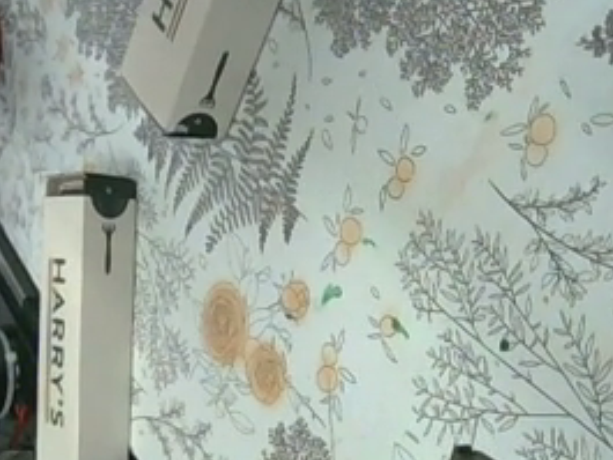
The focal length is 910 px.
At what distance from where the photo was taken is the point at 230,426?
425 mm

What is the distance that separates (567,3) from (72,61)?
36.9 cm

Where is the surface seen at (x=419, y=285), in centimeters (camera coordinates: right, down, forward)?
(4.1, 2.1, 33.5)

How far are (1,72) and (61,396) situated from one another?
29.7 cm

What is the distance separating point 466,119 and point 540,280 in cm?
6.4

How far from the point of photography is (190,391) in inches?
17.92

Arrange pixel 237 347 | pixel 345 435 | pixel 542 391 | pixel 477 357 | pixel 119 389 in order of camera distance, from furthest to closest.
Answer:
pixel 119 389 → pixel 237 347 → pixel 345 435 → pixel 477 357 → pixel 542 391

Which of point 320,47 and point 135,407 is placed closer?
point 320,47

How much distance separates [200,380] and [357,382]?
0.382 ft

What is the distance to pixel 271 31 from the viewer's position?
417 mm

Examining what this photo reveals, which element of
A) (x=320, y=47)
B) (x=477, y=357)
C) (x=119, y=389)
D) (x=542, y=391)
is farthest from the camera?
(x=119, y=389)

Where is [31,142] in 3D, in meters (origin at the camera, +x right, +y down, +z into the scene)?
(-0.192, -0.061, 0.637)

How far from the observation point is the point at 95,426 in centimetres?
49.0

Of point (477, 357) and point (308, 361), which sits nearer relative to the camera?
point (477, 357)

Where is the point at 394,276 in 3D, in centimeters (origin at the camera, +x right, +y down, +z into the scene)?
(3.3, 1.8, 34.6)

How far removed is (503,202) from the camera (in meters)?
0.308

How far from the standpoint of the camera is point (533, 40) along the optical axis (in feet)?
0.995

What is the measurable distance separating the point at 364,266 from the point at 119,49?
0.247 m

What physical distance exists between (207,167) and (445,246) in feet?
0.537

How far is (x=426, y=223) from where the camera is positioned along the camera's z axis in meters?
0.335

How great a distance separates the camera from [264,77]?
41.8cm

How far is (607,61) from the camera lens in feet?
0.924

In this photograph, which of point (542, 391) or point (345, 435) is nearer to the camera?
point (542, 391)
